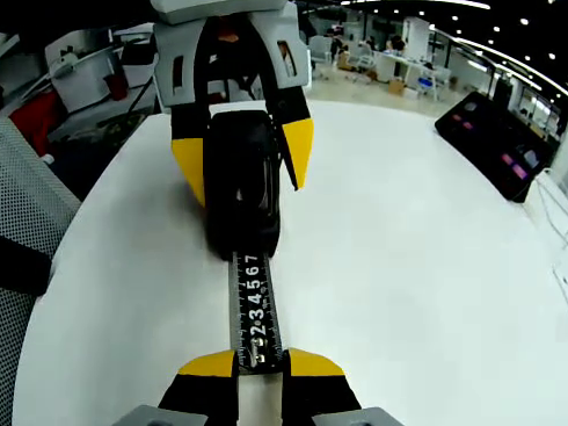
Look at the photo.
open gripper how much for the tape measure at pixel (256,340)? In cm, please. 2.5 cm.
